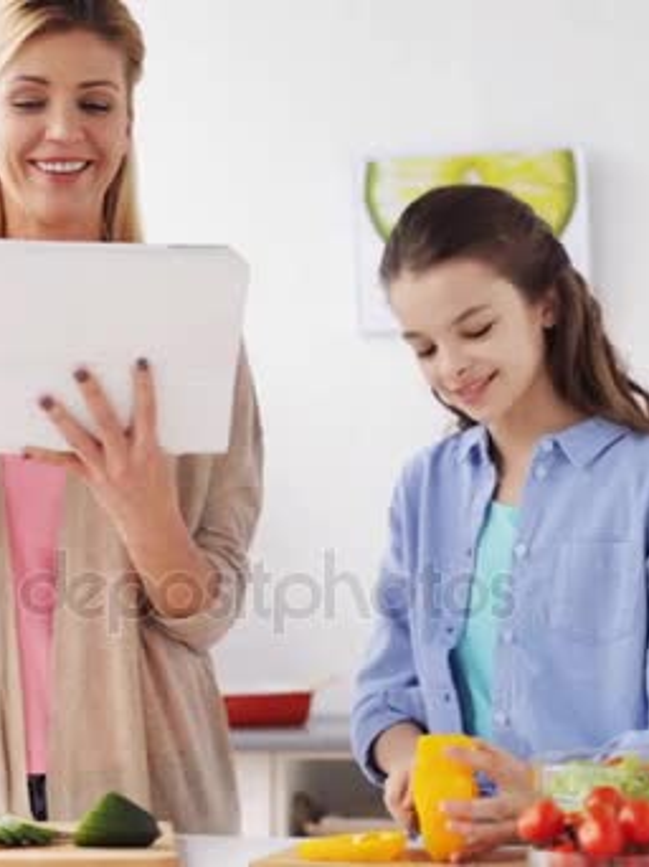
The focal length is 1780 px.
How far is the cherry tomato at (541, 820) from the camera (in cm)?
111.2
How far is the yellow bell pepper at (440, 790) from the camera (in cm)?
145.2
